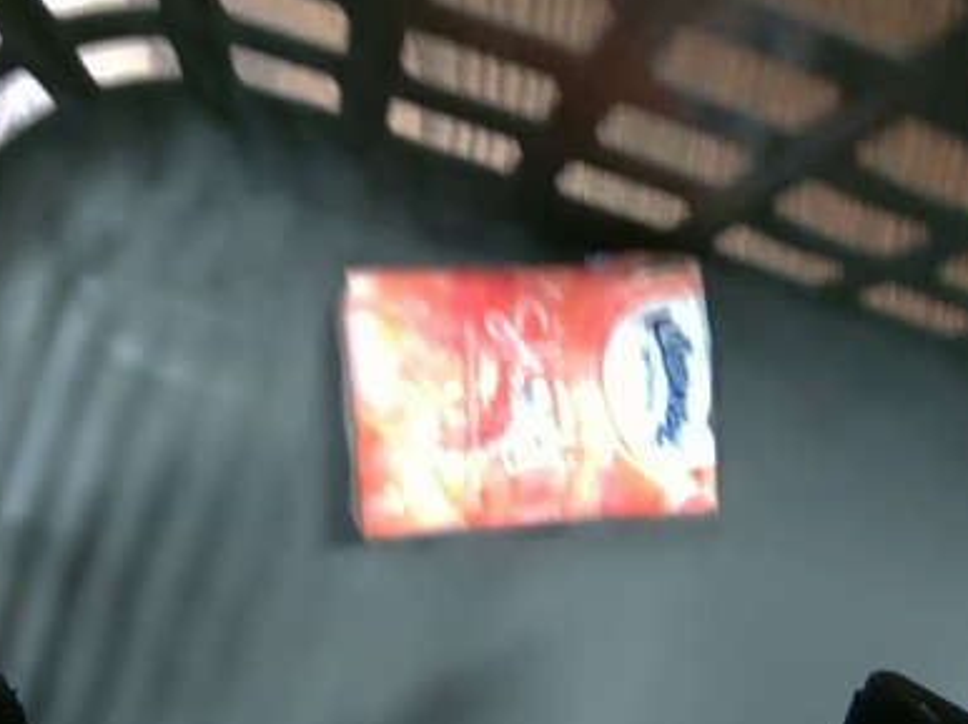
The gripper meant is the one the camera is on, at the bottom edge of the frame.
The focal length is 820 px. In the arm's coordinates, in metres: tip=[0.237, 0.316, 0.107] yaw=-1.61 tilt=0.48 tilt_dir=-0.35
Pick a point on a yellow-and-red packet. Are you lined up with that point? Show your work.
Yellow-and-red packet: pixel (530, 369)
Going straight down, the gripper lands at: (378, 580)
Offset right in the image: about 0.027 m
Offset up in the image: about 0.046 m
Image right, in the arm's axes = (cos(yaw), sin(yaw)) = (cos(-1.61), sin(-1.61)) = (-0.039, -0.999)
Image up, in the arm's axes = (-sin(yaw), cos(yaw)) = (0.999, -0.039)
Move = offset right * image right + offset up * image up = 0.027 * (-0.039, -0.999) + 0.046 * (0.999, -0.039) = (0.045, -0.029) m
Goal = tip + move = (0.237, 0.316) + (0.045, -0.029) = (0.282, 0.287) m
Length of the move = sqrt(0.045^2 + (-0.029)^2) = 0.054 m
Lined up (within 0.02 m)? 0.054 >= 0.02, so no
